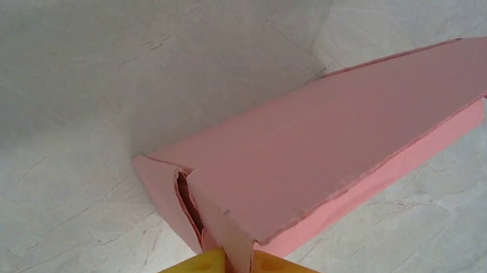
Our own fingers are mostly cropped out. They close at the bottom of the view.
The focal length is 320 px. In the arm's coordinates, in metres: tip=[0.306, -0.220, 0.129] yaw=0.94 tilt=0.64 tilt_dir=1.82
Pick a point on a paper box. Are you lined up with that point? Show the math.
Paper box: at (328, 138)
Where the gripper would land if lowered straight down: (161, 212)
Error right in the picture ≈ 0.027 m
Error up in the picture ≈ 0.037 m
Picture right, in the arm's axes = (cos(yaw), sin(yaw)) = (cos(0.94), sin(0.94)) = (0.590, 0.808)
Picture up, in the arm's axes = (-sin(yaw), cos(yaw)) = (-0.808, 0.590)
Move = error right · picture right + error up · picture up = 0.027 · (0.590, 0.808) + 0.037 · (-0.808, 0.590) = (-0.014, 0.044) m
New position = tip + move = (0.306, -0.220) + (-0.014, 0.044) = (0.292, -0.176) m
Length of the move = √((-0.014)² + 0.044²) = 0.046 m
Lined up (within 0.02 m)? 0.046 ≥ 0.02, so no
